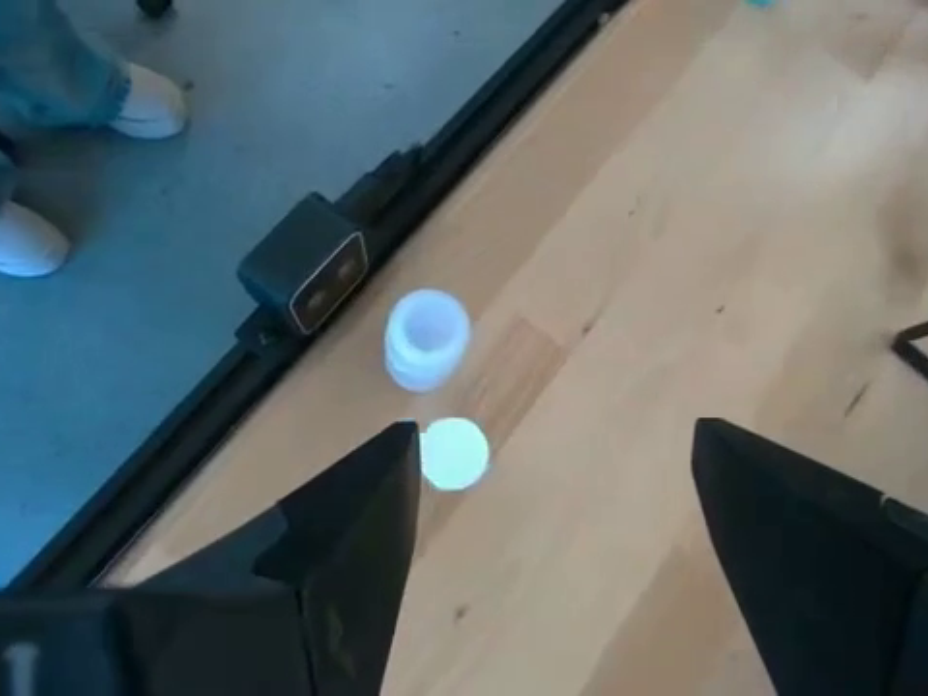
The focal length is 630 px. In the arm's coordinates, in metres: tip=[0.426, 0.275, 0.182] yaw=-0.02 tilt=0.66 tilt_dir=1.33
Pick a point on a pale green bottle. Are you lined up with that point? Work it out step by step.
Pale green bottle: at (453, 451)
Where the gripper would land if it went straight down: (459, 500)
Offset right in the picture ≈ -0.009 m
Offset up in the picture ≈ 0.015 m
Picture right, in the arm's axes = (cos(yaw), sin(yaw)) = (cos(-0.02), sin(-0.02)) = (1.000, -0.020)
Picture up, in the arm's axes = (-sin(yaw), cos(yaw)) = (0.020, 1.000)
Move = offset right × picture right + offset up × picture up = -0.009 × (1.000, -0.020) + 0.015 × (0.020, 1.000) = (-0.009, 0.015) m
Goal = tip + move = (0.426, 0.275) + (-0.009, 0.015) = (0.417, 0.290) m
Distance to move = √((-0.009)² + 0.015²) = 0.017 m
Lined up (within 0.02 m)? 0.017 < 0.02, so yes
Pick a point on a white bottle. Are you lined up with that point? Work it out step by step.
White bottle: at (424, 333)
Where the gripper would land if it went straight down: (459, 500)
Offset right in the picture ≈ -0.021 m
Offset up in the picture ≈ 0.059 m
Picture right, in the arm's axes = (cos(yaw), sin(yaw)) = (cos(-0.02), sin(-0.02)) = (1.000, -0.020)
Picture up, in the arm's axes = (-sin(yaw), cos(yaw)) = (0.020, 1.000)
Move = offset right × picture right + offset up × picture up = -0.021 × (1.000, -0.020) + 0.059 × (0.020, 1.000) = (-0.020, 0.059) m
Goal = tip + move = (0.426, 0.275) + (-0.020, 0.059) = (0.406, 0.334) m
Distance to move = √((-0.020)² + 0.059²) = 0.062 m
Lined up (within 0.02 m)? 0.062 ≥ 0.02, so no
